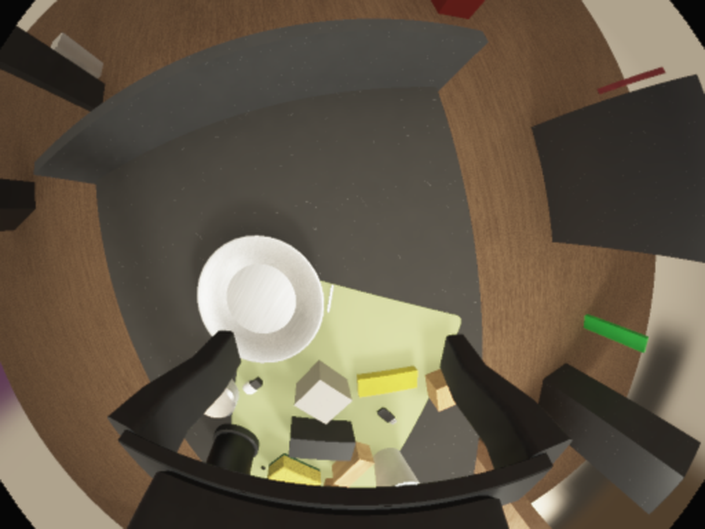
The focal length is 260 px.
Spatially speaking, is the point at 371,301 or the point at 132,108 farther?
the point at 371,301

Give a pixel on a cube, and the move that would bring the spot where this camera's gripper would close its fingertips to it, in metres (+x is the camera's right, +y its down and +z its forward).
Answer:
[322, 391], offset (-0.033, 0.131, 0.204)

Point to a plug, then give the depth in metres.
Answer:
[252,385], 0.348 metres

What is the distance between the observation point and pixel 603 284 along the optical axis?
4.995 ft

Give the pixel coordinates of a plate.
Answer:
(260,298)

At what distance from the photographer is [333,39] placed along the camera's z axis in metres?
0.194

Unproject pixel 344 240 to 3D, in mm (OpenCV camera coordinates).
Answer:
(-11, -33, 355)

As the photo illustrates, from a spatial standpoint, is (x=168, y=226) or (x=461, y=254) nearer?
(x=168, y=226)

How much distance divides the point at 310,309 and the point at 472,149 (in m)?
1.287

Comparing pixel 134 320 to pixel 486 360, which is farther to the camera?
pixel 486 360

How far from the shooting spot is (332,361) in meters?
0.377

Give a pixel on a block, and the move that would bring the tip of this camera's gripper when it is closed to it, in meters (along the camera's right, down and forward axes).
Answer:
[387,380], offset (0.063, 0.142, 0.261)

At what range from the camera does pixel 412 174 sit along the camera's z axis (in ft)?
1.168

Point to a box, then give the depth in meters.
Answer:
[321, 440], 0.336 meters

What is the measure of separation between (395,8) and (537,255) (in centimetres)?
178.9

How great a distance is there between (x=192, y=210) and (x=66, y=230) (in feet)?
5.534

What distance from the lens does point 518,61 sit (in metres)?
1.143

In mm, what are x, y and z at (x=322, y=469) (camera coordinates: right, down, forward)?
(-61, 422, 410)

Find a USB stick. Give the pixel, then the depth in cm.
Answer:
(386, 415), 39.9 cm

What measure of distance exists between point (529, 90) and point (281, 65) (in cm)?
189.1

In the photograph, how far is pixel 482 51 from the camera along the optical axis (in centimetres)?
110.4

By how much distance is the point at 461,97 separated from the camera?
3.714 ft

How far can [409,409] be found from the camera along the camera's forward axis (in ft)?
1.355
